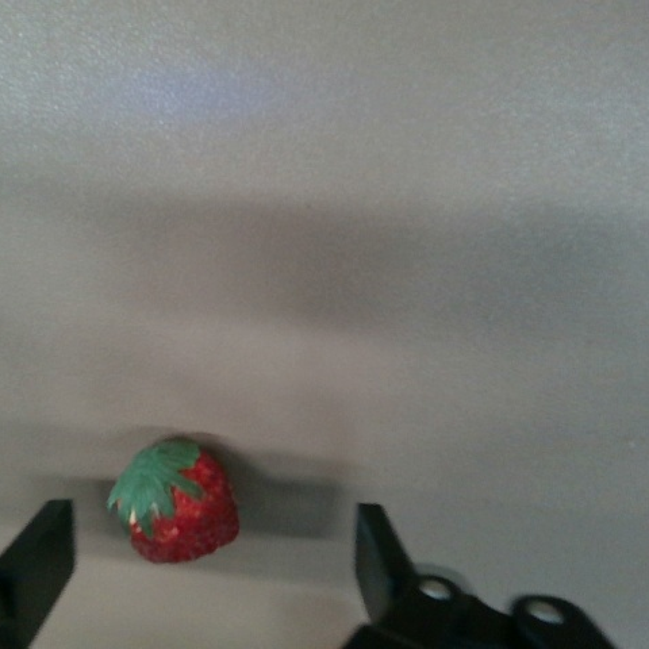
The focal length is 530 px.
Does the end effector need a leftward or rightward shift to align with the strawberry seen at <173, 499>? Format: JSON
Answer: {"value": "left"}
